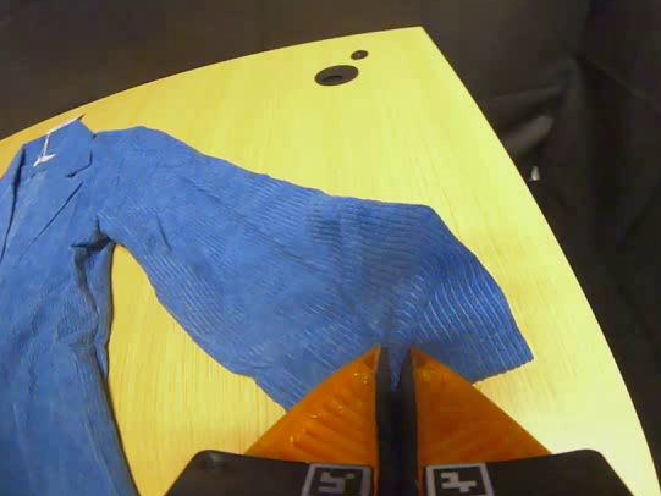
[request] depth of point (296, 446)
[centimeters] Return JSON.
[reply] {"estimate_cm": 9.5}
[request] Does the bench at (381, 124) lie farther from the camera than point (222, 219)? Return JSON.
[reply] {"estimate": true}
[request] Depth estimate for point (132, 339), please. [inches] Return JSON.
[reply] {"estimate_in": 10.2}
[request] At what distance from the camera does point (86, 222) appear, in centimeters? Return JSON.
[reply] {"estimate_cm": 33.1}
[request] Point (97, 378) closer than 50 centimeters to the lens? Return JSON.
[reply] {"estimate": true}
